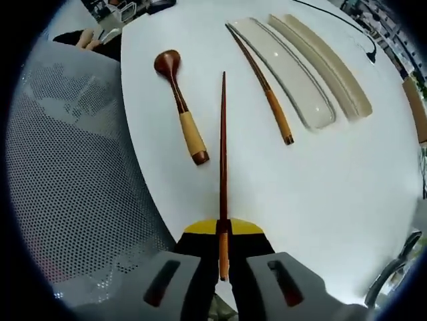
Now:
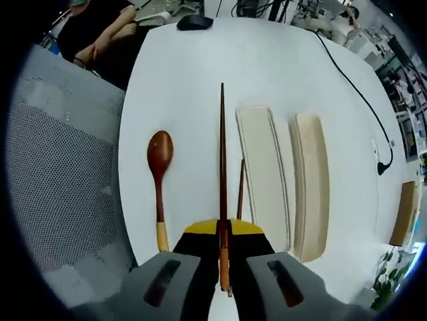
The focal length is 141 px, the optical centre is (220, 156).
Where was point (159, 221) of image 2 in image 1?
[180, 115]
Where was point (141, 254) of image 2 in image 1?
[164, 189]
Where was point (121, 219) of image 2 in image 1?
[133, 171]
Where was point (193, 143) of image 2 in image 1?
[196, 48]
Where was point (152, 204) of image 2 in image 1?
[168, 106]
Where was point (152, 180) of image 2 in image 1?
[164, 85]
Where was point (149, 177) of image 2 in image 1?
[159, 85]
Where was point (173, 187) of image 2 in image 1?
[188, 79]
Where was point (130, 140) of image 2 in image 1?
[134, 74]
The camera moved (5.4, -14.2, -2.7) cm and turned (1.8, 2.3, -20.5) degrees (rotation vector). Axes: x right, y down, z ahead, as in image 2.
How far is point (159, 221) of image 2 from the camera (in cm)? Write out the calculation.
Match in image 1: (180, 115)
Lens distortion: too large to triangulate
Estimated depth ≈ 16.7 cm
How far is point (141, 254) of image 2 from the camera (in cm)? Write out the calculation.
Match in image 1: (164, 189)
Lens distortion: too large to triangulate
Estimated depth ≈ 15.8 cm
